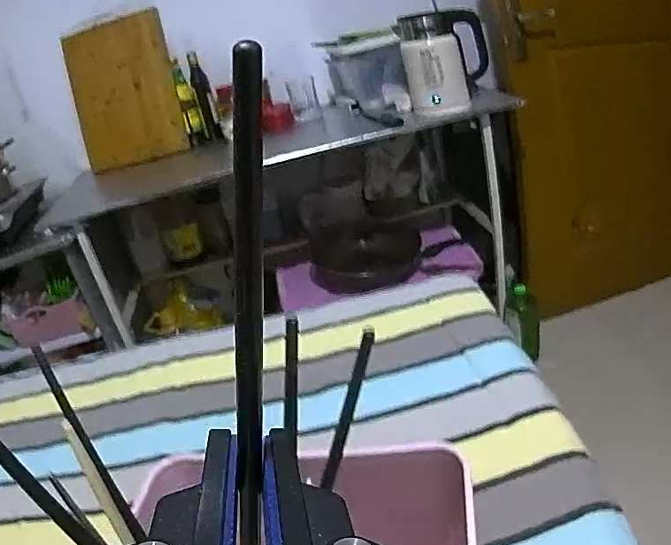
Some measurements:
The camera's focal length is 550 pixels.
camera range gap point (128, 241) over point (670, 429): 0.33 m.
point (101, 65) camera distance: 1.39 m.
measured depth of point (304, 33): 1.51 m.
